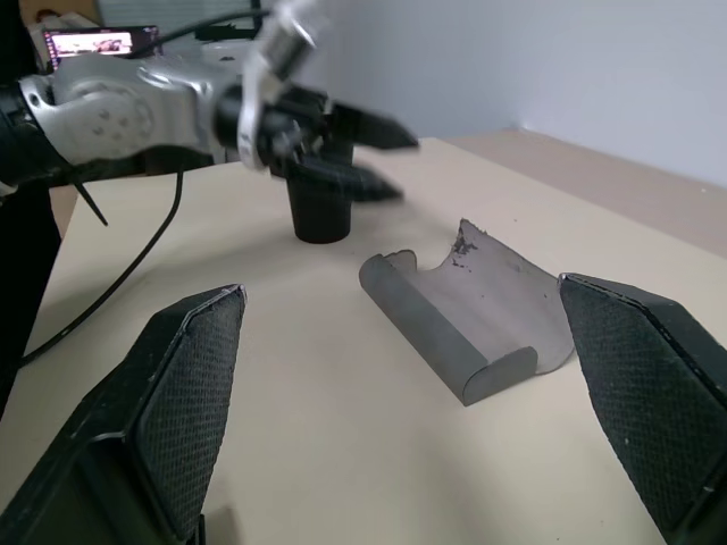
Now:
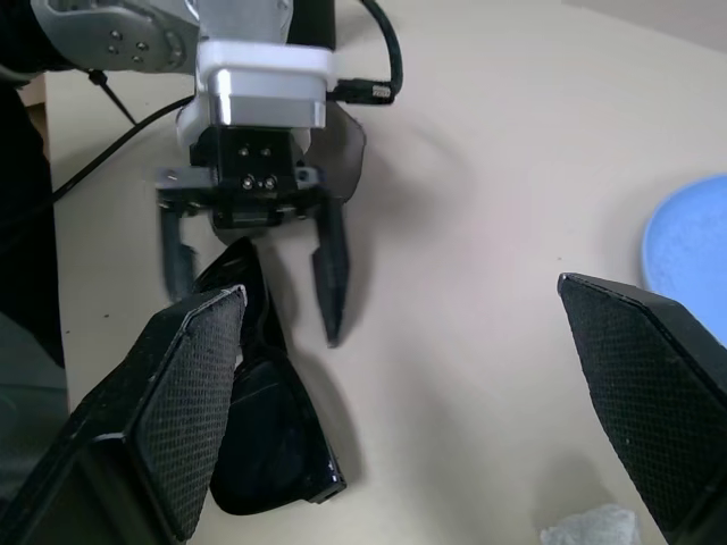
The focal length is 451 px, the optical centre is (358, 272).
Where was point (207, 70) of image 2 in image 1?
moved
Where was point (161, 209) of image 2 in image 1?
hidden
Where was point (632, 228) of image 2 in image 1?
hidden
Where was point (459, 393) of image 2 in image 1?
out of view
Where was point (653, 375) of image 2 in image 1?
on the gripper
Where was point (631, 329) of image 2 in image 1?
on the gripper
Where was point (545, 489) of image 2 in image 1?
out of view
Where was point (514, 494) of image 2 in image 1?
out of view
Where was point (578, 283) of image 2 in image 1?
on the gripper
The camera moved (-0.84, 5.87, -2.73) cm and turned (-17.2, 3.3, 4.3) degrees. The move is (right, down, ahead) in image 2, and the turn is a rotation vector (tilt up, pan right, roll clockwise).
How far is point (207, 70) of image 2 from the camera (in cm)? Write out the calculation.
Same point in image 1: it moved, so can't triangulate
Depth ≈ 16.9 cm
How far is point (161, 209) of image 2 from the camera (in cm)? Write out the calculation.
Same point in image 1: hidden, so can't triangulate
Depth ≈ 21.4 cm
